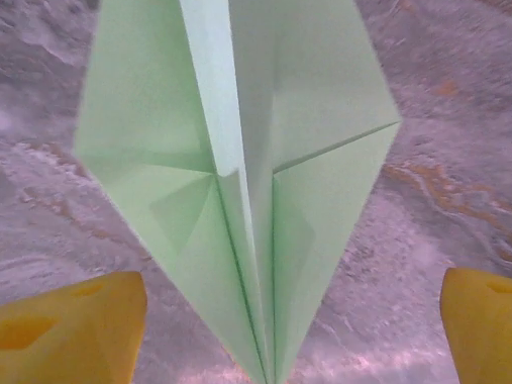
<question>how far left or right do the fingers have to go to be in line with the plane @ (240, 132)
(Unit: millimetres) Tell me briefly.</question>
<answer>To line the gripper up with the plane @ (240, 132), it needs to move 17 millimetres left.</answer>
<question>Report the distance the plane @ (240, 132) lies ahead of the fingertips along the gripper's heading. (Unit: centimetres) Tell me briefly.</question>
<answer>The approach-axis offset between the TCP and the plane @ (240, 132) is 5.0 centimetres.</answer>
